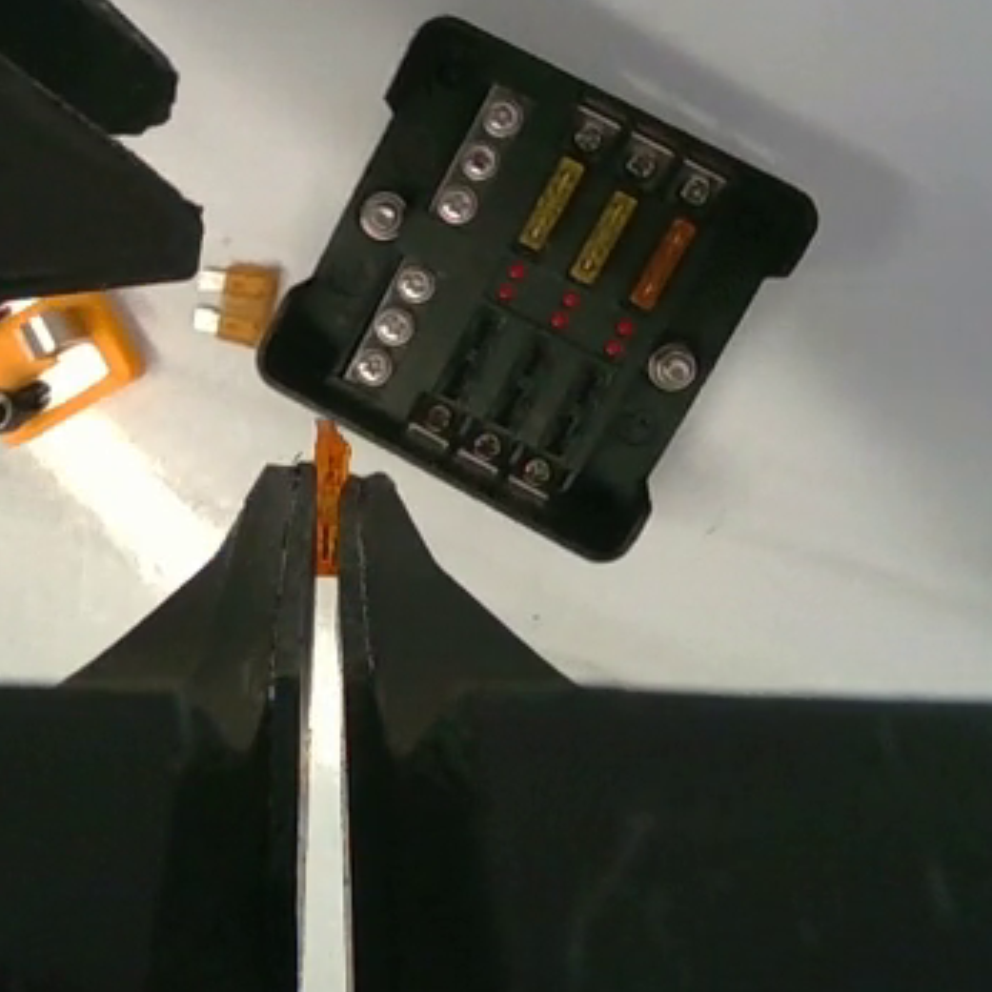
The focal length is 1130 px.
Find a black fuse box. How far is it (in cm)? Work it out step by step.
Position in the image: (541, 273)
Edges: (434, 473), (629, 107)
Size in the image = √((629 - 434)² + (473 - 107)²) = 415 px
True size ≈ 8.7 cm
Distance = focal length · true size / size in the image = 1130 · 8.7 / 415 = 23.7 cm
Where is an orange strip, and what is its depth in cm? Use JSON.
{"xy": [678, 235], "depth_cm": 22.3}
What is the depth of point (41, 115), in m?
0.144
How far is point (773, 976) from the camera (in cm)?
2.9
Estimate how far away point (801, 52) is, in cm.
24.4
